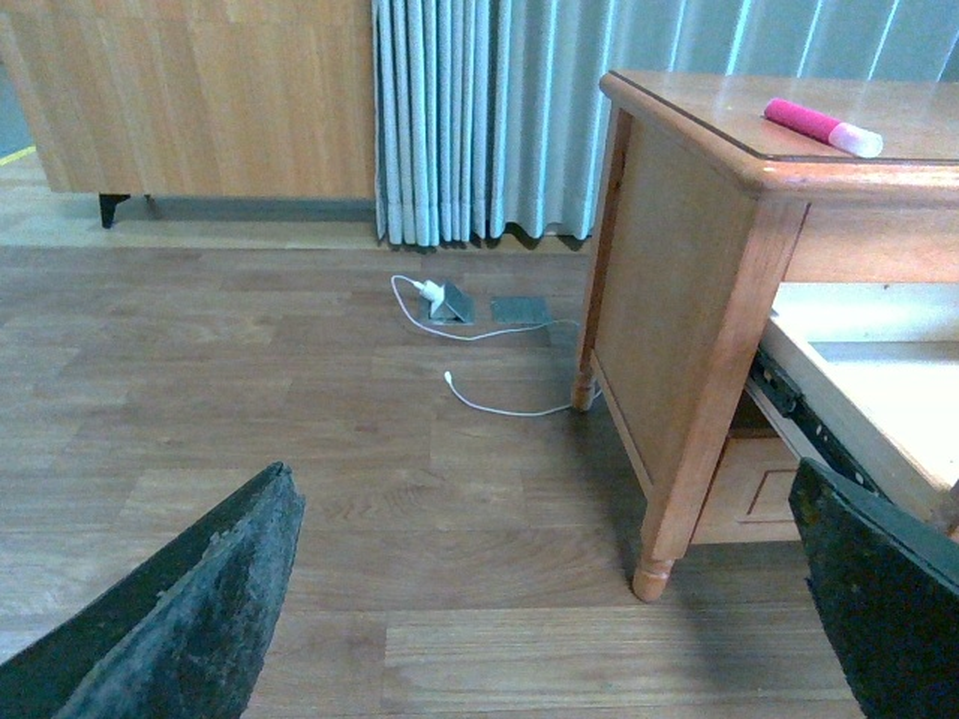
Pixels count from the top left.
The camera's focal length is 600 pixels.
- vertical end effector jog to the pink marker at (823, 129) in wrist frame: 6 mm up
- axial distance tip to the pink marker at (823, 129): 372 mm
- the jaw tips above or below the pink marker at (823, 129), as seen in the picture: below
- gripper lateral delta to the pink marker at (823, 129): 237 mm right
